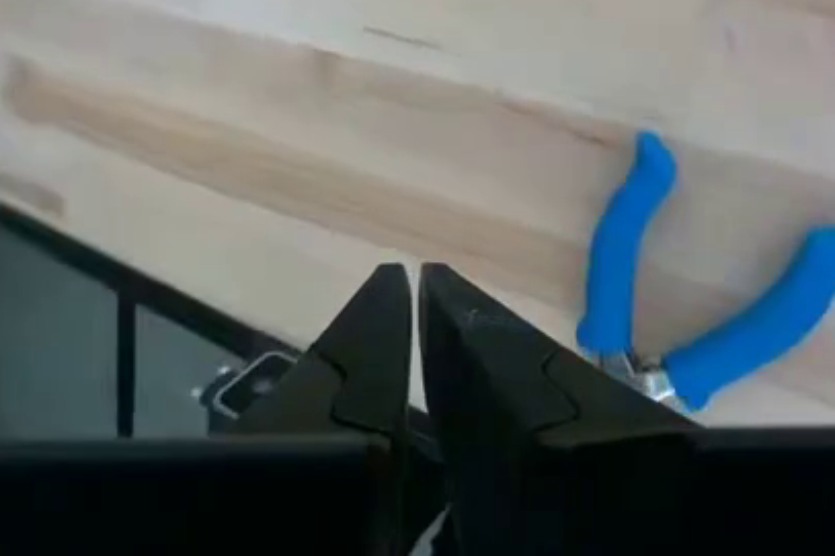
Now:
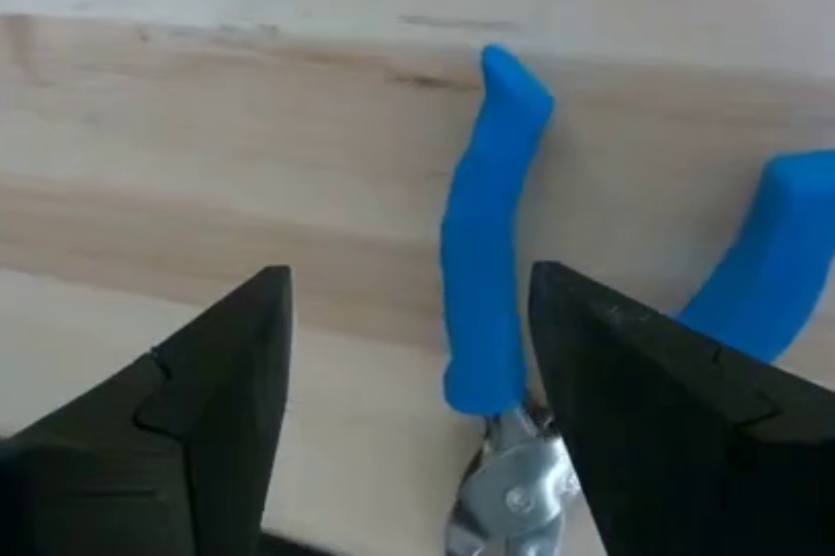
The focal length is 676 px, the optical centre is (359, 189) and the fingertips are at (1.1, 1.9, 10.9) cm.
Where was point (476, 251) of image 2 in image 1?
[614, 258]
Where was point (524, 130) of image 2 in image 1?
[656, 188]
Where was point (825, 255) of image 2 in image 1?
[832, 291]
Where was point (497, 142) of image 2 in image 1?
[638, 193]
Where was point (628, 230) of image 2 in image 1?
[713, 255]
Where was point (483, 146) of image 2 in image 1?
[628, 195]
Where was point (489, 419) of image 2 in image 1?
[602, 356]
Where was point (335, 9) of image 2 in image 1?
[542, 85]
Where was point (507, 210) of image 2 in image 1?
[637, 235]
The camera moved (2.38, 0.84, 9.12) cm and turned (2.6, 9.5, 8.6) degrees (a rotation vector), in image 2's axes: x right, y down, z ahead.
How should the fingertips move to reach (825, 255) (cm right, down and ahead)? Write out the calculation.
Same point in image 1: (832, 291)
Lens distortion: small
With the camera's turn undone = (832, 291) rotated by (-2.6, -9.5, -8.6) degrees = (694, 254)
Disparity in x = 694 − 825 = -131 px
Pixels from centre = 694 − 359 = 335 px
Depth = (focal length × move right − pixels from centre × move ahead) ÷ disparity = (676 × 2.38 − 335 × 9.12) ÷ (-131) = (1608.88 − 3055.2) ÷ (-131) = -1446.32 ÷ (-131) = 11.0 cm
Right of the camera = (x − centre x) × depth ÷ focal length = (825 − 359) × 11.0 ÷ 676 = 7.6 cm
Down from the camera = (y − centre y) × depth ÷ focal length = (255 − 189) × 11.0 ÷ 676 = 1.1 cm
From the fingertips = (right, down, depth) − fingertips = (7.6, 1.1, 11.0) − (1.1, 1.9, 10.9) = (6.5, -0.8, 0.1) cm
If I closed now, would that point be between the fingertips? no
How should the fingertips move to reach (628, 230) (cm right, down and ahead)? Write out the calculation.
Same point in image 1: (713, 255)
Lens distortion: small
With the camera's turn undone = (713, 255) rotated by (-2.6, -9.5, -8.6) degrees = (589, 238)
Disparity in x = 589 − 628 = -39 px
Pixels from centre = 589 − 359 = 230 px
Depth = (focal length × move right − pixels from centre × move ahead) ÷ disparity = (676 × 2.38 − 230 × 9.12) ÷ (-39) = (1608.88 − 2097.6) ÷ (-39) = -488.72 ÷ (-39) = 12.5 cm
Right of the camera = (x − centre x) × depth ÷ focal length = (628 − 359) × 12.5 ÷ 676 = 5.0 cm
Down from the camera = (y − centre y) × depth ÷ focal length = (230 − 189) × 12.5 ÷ 676 = 0.8 cm
From the fingertips = (right, down, depth) − fingertips = (5.0, 0.8, 12.5) − (1.1, 1.9, 10.9) = (3.9, -1.1, 1.6) cm
If I closed now, would that point be between the fingertips? no
